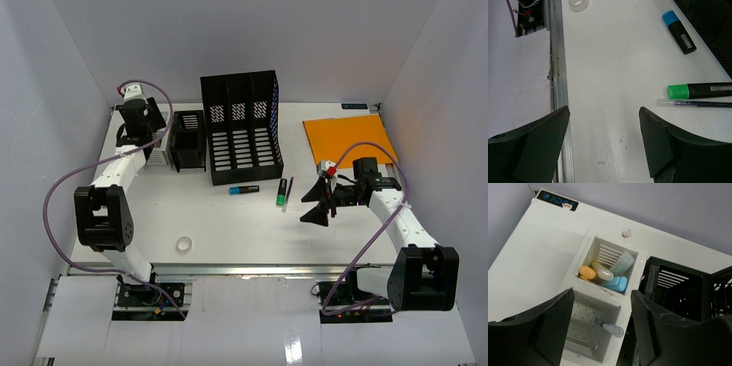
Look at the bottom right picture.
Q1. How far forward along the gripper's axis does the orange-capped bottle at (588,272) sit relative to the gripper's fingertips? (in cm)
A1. 5.7 cm

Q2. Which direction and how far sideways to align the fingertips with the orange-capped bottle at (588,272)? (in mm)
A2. 22 mm to the left

